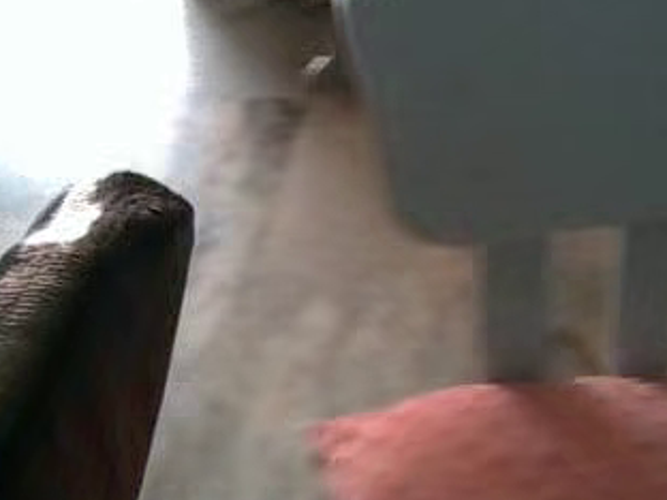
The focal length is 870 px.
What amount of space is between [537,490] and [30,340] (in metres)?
0.428

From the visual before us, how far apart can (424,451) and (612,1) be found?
0.853 feet

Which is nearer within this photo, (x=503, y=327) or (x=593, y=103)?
(x=593, y=103)

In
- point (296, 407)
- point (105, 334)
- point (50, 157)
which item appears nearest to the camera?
point (105, 334)

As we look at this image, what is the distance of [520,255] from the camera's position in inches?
19.06

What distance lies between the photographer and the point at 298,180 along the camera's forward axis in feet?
3.814

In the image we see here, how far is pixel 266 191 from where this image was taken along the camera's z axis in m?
1.154

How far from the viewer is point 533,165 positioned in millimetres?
445

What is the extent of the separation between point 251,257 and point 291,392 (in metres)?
0.202

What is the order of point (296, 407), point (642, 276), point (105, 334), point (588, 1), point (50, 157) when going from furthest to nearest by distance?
1. point (50, 157)
2. point (296, 407)
3. point (642, 276)
4. point (588, 1)
5. point (105, 334)

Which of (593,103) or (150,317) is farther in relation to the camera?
(593,103)

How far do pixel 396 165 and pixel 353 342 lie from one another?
553 mm

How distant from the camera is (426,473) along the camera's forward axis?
478 millimetres

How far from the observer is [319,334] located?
982mm

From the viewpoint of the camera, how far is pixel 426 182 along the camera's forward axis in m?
0.445

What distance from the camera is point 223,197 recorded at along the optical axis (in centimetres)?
115.0

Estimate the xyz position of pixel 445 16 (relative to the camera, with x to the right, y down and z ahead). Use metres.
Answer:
(0.053, -0.110, 0.399)

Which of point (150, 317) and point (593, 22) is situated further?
point (593, 22)

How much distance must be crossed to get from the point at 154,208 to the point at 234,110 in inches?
47.62

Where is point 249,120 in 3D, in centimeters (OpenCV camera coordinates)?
(-11.9, -18.7, 126.1)

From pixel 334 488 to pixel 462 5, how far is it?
275 mm

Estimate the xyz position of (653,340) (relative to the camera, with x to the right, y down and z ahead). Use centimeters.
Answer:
(19.5, 5.6, 52.4)

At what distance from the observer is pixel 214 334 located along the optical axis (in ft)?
3.263
